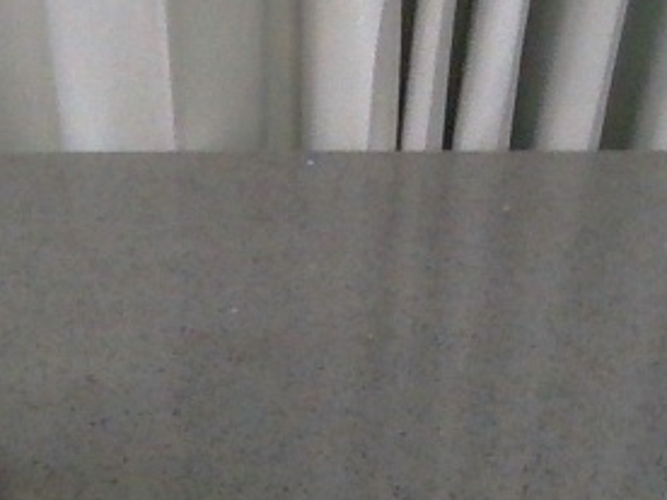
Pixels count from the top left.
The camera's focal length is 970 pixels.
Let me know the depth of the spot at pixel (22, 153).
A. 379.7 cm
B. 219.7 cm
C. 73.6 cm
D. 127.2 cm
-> C
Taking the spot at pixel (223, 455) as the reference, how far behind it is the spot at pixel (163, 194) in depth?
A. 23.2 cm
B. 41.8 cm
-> A
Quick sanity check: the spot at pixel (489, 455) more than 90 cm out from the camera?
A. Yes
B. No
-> B
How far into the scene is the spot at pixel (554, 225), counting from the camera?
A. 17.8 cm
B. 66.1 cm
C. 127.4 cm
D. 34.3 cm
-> B
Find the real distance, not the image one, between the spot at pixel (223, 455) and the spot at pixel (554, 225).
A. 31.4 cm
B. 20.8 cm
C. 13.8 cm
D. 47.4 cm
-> A
